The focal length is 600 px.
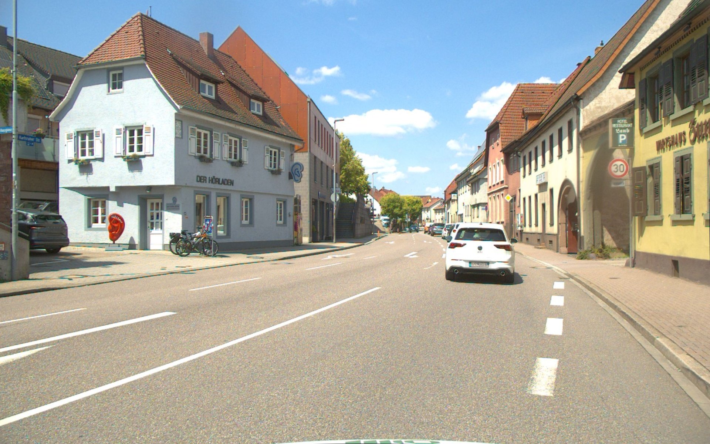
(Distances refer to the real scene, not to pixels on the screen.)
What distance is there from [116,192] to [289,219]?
33.9 ft

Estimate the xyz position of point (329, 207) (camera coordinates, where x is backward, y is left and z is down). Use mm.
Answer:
(-48954, 2553, -882)

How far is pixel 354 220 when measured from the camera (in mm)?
54389

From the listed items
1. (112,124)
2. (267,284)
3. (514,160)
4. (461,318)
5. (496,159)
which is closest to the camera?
(461,318)

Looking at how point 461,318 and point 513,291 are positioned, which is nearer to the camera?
point 461,318

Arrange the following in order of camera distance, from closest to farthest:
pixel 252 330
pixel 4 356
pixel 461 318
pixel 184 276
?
pixel 4 356 → pixel 252 330 → pixel 461 318 → pixel 184 276

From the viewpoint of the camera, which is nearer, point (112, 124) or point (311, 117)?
point (112, 124)

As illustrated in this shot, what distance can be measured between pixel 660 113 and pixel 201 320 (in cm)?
1351

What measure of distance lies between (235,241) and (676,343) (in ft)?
77.7

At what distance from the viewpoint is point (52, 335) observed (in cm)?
778

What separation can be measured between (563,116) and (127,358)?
2434 centimetres

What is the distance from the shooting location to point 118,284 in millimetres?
15757

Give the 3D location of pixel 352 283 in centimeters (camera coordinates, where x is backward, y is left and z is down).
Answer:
(-1453, 19, 151)

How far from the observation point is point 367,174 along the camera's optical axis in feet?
242

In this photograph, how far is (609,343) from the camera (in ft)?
25.4

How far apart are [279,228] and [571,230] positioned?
1513cm

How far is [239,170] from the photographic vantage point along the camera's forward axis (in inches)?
1141

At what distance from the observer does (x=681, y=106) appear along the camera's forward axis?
15309 mm

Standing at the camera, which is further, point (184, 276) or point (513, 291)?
point (184, 276)

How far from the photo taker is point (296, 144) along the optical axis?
33579mm

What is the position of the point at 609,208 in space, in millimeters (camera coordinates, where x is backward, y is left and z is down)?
(-23917, -9981, -388)

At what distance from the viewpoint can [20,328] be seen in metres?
8.60

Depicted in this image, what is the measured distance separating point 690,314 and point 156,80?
2170 cm
